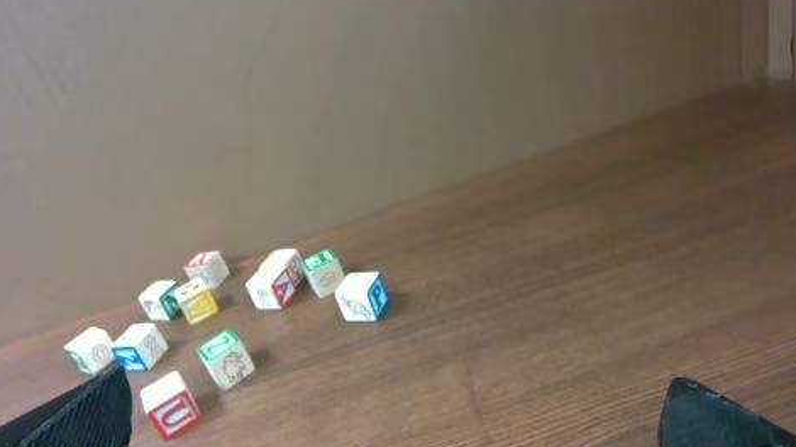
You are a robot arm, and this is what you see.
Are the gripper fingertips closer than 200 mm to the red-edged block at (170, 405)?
Nope.
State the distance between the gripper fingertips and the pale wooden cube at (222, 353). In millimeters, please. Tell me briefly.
Measured from the fingertips, the pale wooden cube at (222, 353) is 370 mm away.
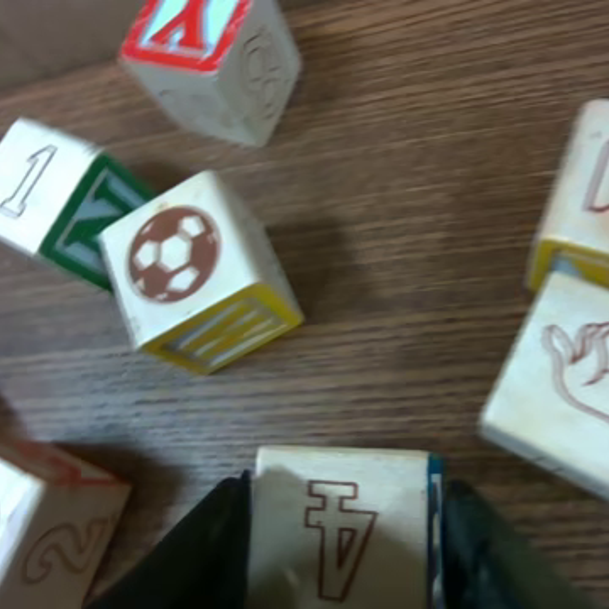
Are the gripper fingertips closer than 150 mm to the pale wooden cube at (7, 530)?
Yep.
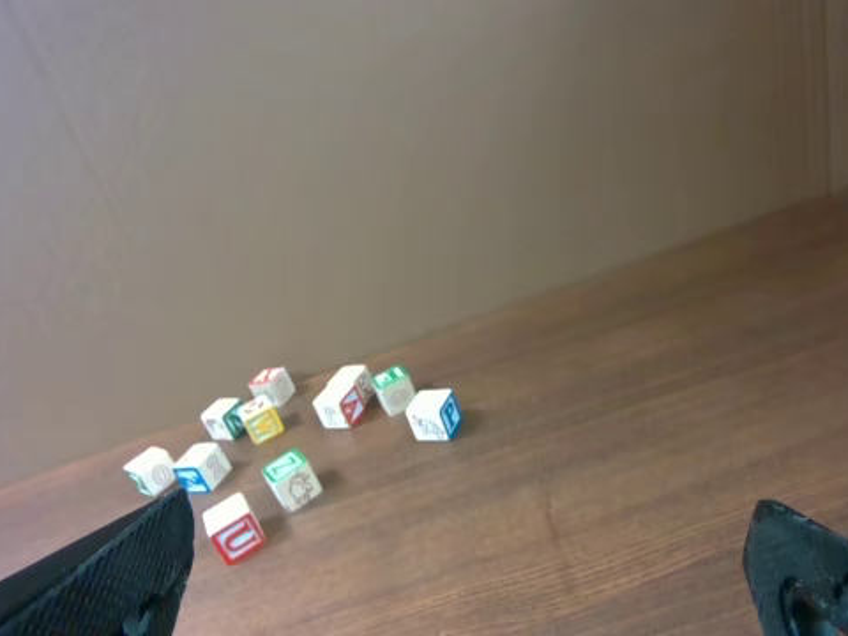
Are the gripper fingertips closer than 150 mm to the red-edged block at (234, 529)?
Nope.
